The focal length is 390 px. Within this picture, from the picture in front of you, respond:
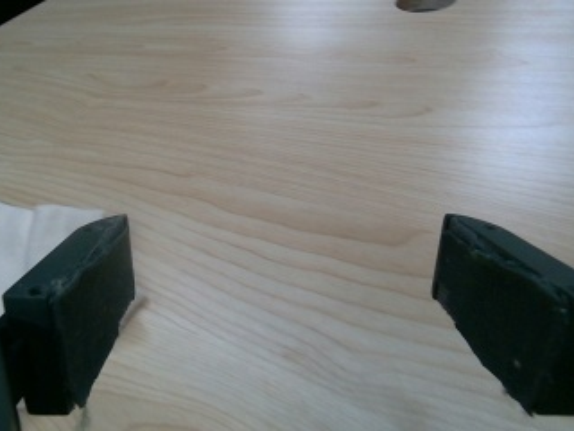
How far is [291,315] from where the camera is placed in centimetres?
16.4

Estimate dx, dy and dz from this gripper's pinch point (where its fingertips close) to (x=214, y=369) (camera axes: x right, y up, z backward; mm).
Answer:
(-28, -54, -40)

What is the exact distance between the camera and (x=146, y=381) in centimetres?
15.2

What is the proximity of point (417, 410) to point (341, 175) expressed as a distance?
0.396 feet

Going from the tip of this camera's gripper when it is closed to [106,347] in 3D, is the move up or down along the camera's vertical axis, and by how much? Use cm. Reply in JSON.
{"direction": "down", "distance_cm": 2.1}

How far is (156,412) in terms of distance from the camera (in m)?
0.14

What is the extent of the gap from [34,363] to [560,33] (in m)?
0.35

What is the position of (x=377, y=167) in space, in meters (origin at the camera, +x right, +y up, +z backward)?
(0.048, 0.026, -0.217)

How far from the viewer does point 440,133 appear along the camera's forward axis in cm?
22.8

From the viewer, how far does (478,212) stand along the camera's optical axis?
7.40 inches

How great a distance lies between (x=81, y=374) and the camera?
6.8 centimetres

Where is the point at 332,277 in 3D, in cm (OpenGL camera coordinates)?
(2.0, -2.7, -17.4)

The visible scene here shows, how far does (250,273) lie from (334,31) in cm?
24.7

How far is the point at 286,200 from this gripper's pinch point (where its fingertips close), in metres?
0.10

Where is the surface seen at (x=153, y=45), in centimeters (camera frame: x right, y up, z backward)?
(-13.4, 17.0, -37.8)

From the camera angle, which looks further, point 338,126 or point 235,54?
point 235,54

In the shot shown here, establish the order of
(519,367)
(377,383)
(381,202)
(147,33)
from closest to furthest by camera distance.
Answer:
(519,367) → (377,383) → (381,202) → (147,33)

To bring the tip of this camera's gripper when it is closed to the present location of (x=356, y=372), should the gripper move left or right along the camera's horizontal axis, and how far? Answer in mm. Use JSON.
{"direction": "right", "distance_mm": 26}

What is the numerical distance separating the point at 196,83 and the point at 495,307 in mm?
287

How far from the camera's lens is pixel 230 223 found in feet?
0.67

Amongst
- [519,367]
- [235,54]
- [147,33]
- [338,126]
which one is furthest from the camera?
[147,33]

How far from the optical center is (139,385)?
15.1 centimetres

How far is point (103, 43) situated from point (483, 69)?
1.194 ft

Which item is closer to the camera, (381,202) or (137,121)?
(381,202)

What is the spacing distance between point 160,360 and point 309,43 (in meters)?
0.27

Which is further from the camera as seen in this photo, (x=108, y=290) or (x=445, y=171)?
(x=445, y=171)

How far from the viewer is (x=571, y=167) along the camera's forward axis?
19.9 centimetres
